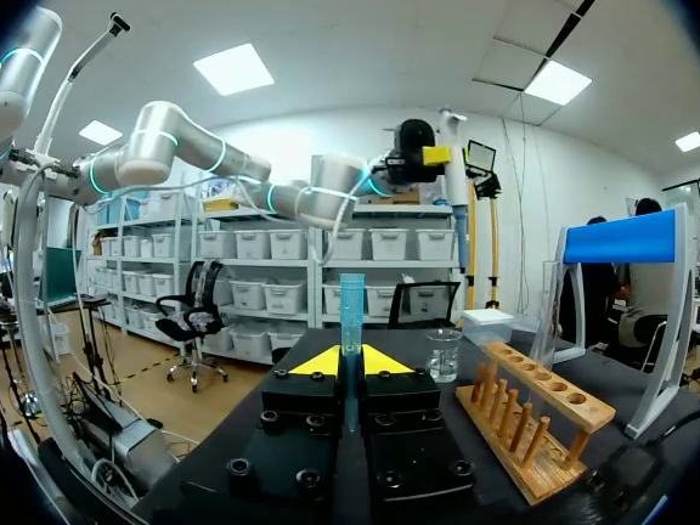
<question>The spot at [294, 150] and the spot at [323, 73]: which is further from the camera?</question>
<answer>The spot at [294, 150].</answer>
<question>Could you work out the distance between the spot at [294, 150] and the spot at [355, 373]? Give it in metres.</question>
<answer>2.73 m.</answer>
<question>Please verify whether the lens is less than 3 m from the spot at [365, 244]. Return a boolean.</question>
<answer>True</answer>
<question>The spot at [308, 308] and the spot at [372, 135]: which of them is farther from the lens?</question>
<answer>The spot at [372, 135].</answer>
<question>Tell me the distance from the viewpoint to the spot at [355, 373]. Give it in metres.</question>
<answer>0.11 m.</answer>
